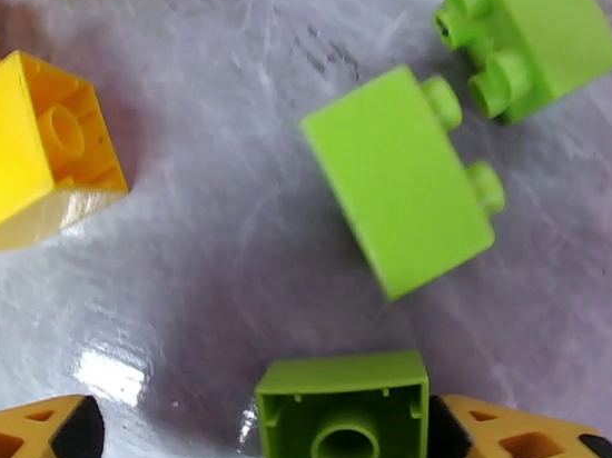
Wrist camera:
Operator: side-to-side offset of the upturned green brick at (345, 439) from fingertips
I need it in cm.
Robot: Measured sideways from the fingers, the position of the upturned green brick at (345, 439) is 1.5 cm to the right.
